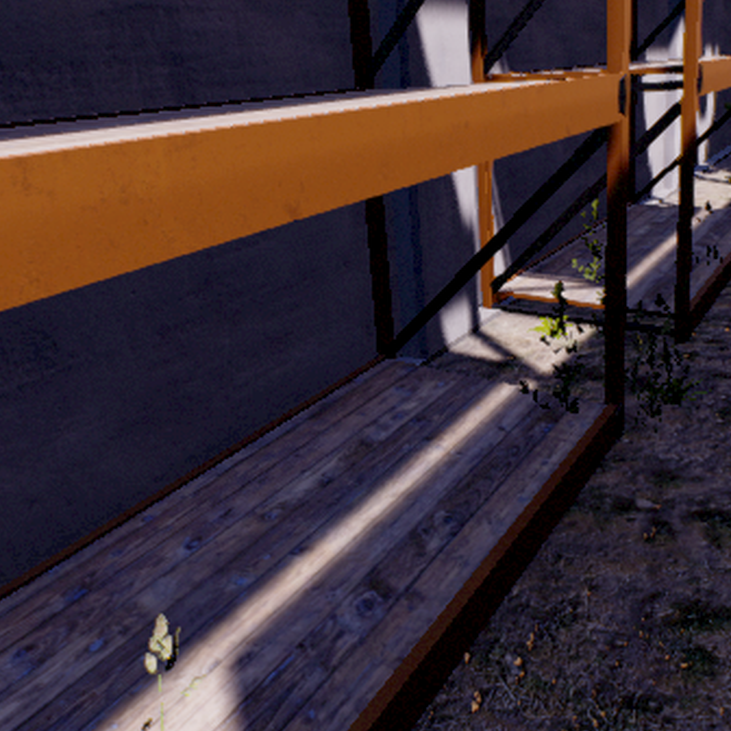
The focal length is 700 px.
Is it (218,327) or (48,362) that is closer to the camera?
(48,362)

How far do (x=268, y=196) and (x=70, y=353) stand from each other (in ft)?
7.16

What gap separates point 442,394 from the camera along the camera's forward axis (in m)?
4.79

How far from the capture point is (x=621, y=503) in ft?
12.8

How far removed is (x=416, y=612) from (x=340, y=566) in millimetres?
453

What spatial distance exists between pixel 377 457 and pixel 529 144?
206cm

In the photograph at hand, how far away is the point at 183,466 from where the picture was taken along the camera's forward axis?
4.22 m

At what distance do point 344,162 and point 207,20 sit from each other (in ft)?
7.77

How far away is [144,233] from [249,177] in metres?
0.31

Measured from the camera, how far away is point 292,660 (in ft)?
9.47

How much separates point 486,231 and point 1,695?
497 cm

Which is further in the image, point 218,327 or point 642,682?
point 218,327

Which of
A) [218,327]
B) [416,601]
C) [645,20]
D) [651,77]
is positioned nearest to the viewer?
[416,601]

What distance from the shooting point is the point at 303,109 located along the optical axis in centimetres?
252

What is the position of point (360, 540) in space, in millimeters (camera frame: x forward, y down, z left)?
(3487, 802, 17)

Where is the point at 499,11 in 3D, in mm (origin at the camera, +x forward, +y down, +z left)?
(6127, -3364, -1271)

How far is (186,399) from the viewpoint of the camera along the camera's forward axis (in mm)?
4131

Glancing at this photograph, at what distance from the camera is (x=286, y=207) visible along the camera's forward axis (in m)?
1.75

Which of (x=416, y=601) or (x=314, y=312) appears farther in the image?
(x=314, y=312)

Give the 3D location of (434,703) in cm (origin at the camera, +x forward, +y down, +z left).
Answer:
(291, 127, -27)

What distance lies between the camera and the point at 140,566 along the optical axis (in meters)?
3.48

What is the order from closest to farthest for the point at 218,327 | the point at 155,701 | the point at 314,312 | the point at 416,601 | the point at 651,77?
1. the point at 155,701
2. the point at 416,601
3. the point at 218,327
4. the point at 314,312
5. the point at 651,77

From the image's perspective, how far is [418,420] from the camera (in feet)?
14.7
